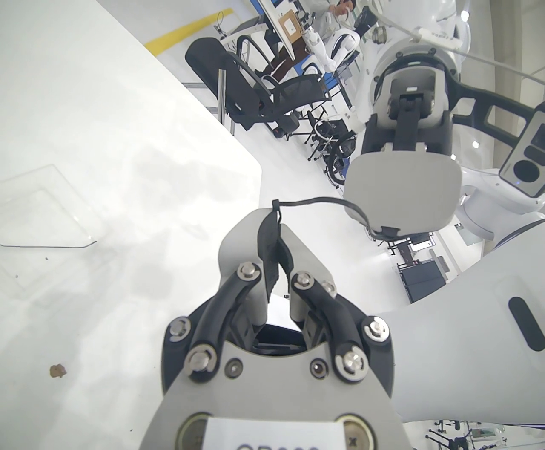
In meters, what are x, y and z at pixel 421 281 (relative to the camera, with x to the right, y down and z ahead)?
(3.419, 1.332, 4.697)

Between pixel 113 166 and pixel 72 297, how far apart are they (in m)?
0.180

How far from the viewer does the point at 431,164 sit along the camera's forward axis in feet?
0.332

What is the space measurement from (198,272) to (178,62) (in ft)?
6.830

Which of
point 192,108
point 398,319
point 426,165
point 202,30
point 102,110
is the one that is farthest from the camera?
point 202,30

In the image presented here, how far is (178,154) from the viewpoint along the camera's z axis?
0.392 metres

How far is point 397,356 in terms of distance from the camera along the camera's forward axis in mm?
372

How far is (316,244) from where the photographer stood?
9.373 feet

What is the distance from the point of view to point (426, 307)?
385mm

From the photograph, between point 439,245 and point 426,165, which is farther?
point 439,245

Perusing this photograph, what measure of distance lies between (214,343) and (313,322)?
39mm

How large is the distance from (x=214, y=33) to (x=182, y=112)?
3085mm

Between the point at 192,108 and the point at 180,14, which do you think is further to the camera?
the point at 180,14

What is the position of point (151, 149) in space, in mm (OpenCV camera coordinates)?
(-217, -132, 344)

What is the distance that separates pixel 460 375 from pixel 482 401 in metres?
0.045

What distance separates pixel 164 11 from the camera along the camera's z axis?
5.789 feet

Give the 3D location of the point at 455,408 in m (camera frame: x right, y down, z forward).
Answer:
(0.289, 0.297, 0.290)

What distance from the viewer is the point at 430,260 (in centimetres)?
487.0

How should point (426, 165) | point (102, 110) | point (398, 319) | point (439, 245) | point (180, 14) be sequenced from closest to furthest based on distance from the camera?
1. point (426, 165)
2. point (102, 110)
3. point (398, 319)
4. point (180, 14)
5. point (439, 245)

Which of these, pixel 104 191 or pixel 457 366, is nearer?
pixel 104 191

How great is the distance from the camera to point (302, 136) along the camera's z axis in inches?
155.77

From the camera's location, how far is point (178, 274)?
30.1 cm

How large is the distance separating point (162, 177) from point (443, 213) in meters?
0.377
